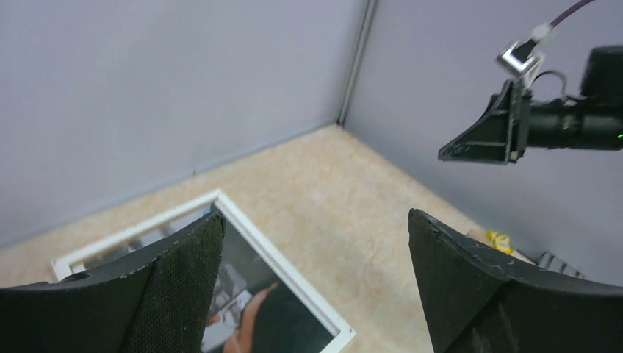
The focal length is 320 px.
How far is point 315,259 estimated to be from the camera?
676 mm

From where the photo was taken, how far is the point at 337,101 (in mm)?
1092

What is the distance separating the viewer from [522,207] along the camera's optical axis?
2.672 ft

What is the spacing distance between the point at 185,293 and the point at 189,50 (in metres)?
0.636

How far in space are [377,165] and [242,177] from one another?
0.403 m

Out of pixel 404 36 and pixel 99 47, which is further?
pixel 404 36

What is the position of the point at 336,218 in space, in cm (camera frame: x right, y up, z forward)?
(4.9, -10.1, 77.6)

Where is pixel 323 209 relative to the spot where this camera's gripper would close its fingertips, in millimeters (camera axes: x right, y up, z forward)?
(17, -62, 642)

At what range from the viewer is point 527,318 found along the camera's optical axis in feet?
0.212

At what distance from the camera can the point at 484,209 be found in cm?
89.0

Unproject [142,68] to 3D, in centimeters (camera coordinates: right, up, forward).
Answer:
(-32.5, 20.1, 58.6)

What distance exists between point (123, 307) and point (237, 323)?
1.750ft

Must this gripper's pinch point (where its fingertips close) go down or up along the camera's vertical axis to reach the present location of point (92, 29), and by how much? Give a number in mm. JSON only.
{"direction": "up", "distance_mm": 254}

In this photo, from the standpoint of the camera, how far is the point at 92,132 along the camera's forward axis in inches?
23.23

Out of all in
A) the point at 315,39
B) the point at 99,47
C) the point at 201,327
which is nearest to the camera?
the point at 201,327

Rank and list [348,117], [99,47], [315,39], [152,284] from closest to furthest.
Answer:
[152,284] < [99,47] < [315,39] < [348,117]

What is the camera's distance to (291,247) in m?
0.690

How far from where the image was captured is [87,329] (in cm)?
6.0

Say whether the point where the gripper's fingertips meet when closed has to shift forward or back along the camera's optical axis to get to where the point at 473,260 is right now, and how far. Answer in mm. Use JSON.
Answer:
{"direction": "back", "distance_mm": 62}

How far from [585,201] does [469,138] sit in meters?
0.529

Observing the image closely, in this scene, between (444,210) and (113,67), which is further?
(444,210)

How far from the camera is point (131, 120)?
2.065 ft

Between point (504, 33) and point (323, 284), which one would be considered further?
point (504, 33)

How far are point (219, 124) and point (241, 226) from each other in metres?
0.268

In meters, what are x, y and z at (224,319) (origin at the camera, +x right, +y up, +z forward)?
(-0.160, -0.247, 0.546)

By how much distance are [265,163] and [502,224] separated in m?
0.676

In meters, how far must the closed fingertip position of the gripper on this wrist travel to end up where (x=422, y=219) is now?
0.048
